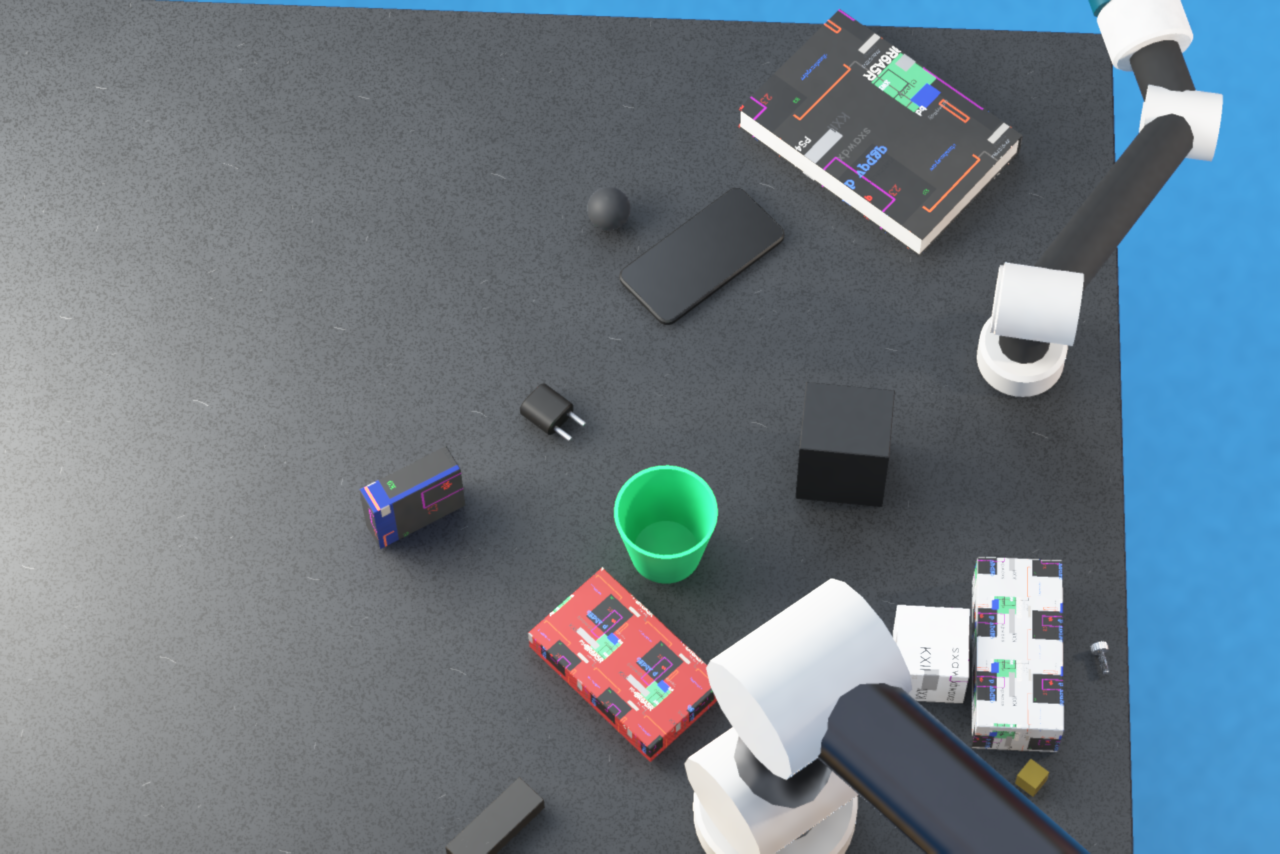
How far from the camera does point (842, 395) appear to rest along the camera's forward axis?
2.680 metres

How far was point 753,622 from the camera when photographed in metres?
2.689

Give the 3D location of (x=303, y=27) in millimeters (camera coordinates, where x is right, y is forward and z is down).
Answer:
(-320, 2977, -380)

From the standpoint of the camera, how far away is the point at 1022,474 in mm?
2752

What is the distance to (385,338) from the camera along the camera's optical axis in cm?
282.0

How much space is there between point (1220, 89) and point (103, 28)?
4.688ft

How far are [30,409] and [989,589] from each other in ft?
2.838

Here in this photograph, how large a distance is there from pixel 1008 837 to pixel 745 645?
0.768 ft

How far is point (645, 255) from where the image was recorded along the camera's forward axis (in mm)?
2849

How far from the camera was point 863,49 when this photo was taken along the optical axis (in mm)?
2925

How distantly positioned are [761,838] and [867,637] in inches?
11.08

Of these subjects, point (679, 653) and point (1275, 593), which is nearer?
point (679, 653)

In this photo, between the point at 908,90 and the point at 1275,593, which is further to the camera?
the point at 1275,593

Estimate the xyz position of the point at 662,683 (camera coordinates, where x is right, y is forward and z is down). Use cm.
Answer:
(1.9, 263.1, 21.6)

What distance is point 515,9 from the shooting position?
3.806 m

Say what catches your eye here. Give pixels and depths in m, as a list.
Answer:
- box (412, 497): 2.674 m
- phone (701, 256): 2.848 m

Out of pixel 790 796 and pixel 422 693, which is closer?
pixel 790 796

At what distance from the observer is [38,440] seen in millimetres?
2775
